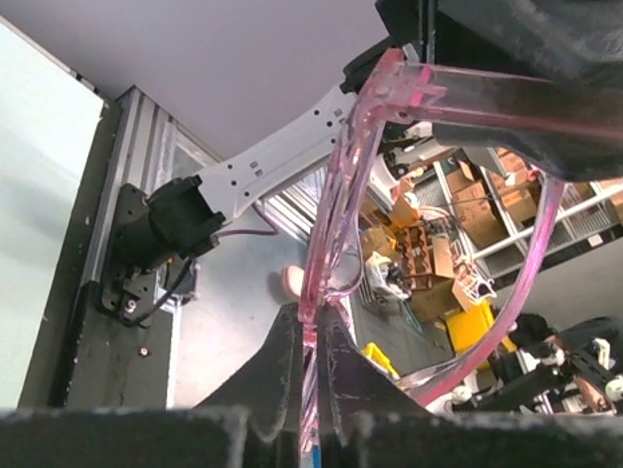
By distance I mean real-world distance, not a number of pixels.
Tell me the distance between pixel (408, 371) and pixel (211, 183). About 3119mm.
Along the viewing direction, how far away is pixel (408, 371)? Pixel (408, 371) sits about 3437mm away.
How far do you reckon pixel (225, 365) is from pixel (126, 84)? Roughly 467mm in a straight line.
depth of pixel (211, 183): It's about 565mm away.
